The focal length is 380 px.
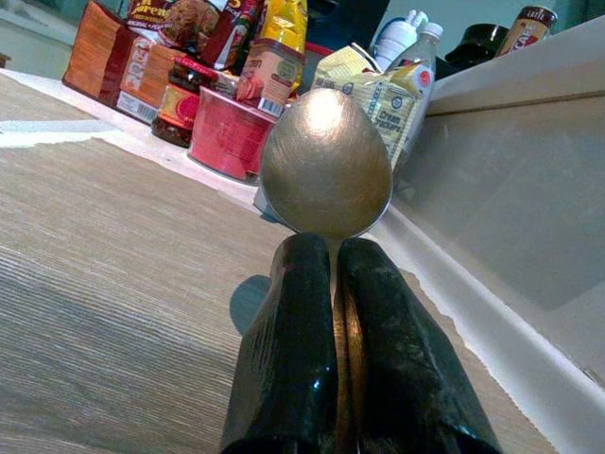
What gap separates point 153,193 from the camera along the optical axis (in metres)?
0.277

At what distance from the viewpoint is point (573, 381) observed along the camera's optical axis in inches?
7.80

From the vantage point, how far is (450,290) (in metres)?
0.334

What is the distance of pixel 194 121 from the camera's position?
1.690 feet

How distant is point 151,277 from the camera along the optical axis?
0.550 ft

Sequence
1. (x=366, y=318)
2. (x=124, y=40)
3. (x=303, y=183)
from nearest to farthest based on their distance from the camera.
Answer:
(x=366, y=318) → (x=303, y=183) → (x=124, y=40)

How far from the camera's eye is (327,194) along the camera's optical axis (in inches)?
4.93

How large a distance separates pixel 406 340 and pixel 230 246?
19.4 cm

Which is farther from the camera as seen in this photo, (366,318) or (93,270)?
(93,270)

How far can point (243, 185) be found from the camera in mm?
463

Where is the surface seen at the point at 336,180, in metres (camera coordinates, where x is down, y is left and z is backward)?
(-0.014, -0.011, -0.127)

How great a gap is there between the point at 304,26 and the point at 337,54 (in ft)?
0.224

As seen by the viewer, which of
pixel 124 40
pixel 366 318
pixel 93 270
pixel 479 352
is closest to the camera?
pixel 366 318

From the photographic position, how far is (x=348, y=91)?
1.518 feet

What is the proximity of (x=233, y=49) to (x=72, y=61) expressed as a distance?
239 millimetres

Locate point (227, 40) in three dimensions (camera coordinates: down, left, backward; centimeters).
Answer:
(-25.7, 10.6, -53.3)

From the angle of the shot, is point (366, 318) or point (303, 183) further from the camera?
point (303, 183)

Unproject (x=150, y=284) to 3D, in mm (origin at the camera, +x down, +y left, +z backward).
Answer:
(26, 65, -163)

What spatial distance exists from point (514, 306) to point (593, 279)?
5.9 centimetres

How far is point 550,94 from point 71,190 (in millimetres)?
362

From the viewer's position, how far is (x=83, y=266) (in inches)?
6.03

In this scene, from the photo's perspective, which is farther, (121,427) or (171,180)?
(171,180)

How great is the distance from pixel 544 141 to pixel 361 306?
12.21 inches
